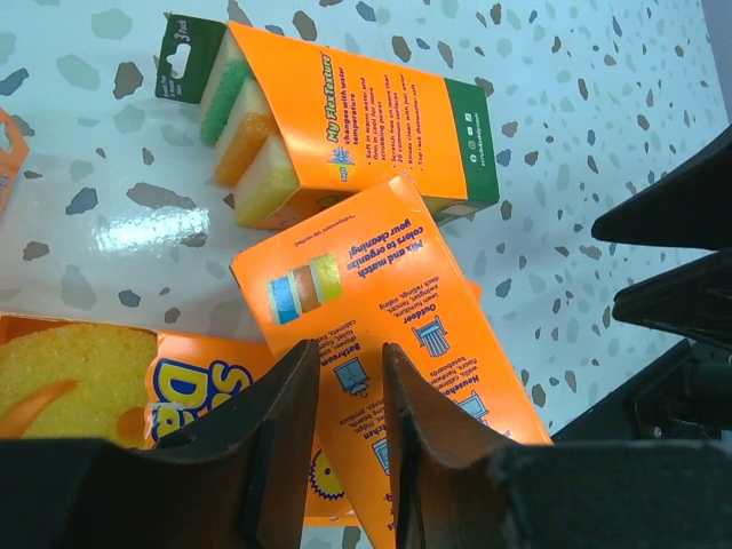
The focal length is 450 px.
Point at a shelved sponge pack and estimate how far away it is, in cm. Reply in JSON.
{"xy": [359, 120], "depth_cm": 19.6}
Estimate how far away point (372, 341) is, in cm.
15.7
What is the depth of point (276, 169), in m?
0.18
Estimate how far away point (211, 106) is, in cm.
20.7
